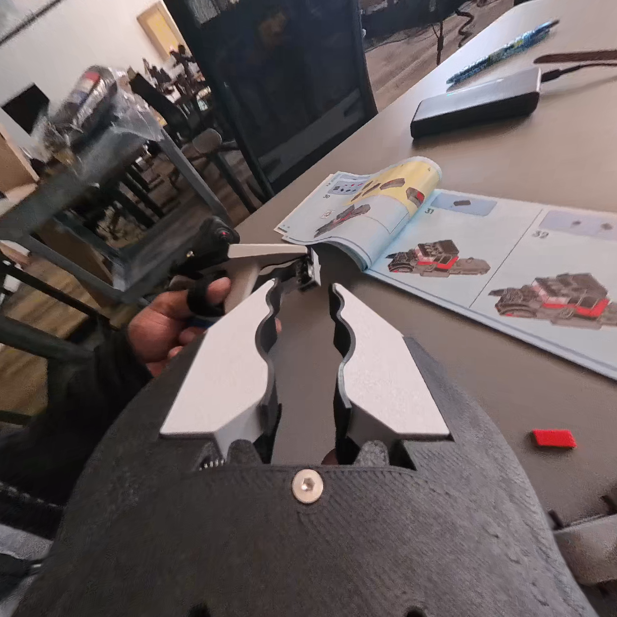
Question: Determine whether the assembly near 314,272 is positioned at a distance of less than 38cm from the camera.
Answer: yes

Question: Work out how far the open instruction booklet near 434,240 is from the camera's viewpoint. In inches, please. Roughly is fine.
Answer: 10

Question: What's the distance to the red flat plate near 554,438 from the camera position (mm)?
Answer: 141

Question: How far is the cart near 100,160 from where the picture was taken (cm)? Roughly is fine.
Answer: 120

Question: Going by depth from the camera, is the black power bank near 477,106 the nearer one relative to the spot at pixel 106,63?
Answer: yes

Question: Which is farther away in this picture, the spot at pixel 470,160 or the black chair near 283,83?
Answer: black chair near 283,83

